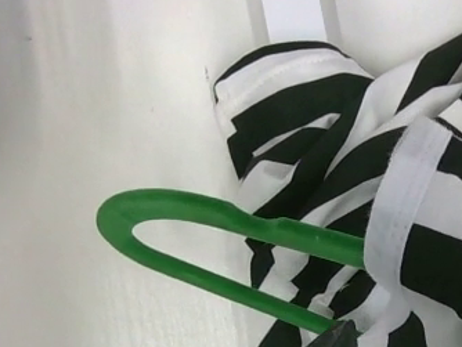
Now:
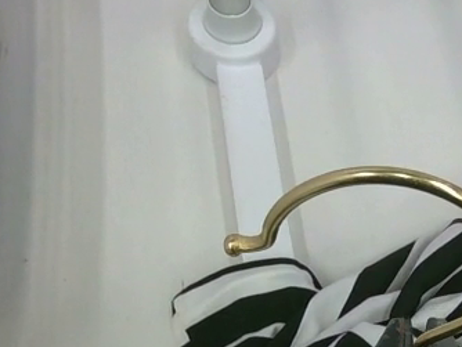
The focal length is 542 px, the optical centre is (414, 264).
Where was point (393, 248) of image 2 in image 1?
[458, 30]
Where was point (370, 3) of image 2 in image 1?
out of view
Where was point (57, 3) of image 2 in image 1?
out of view
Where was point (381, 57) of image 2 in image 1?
out of view
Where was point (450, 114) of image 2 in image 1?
out of view
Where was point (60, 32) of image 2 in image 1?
out of view
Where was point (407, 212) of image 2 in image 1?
out of view
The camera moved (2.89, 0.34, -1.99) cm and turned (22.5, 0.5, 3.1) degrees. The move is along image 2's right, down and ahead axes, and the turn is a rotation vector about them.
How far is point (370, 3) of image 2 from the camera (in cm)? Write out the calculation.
Same point in image 1: out of view, so can't triangulate
Depth by eye ≈ 40.8 cm
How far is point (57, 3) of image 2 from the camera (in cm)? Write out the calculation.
Same point in image 1: out of view, so can't triangulate
Depth by eye ≈ 35.7 cm
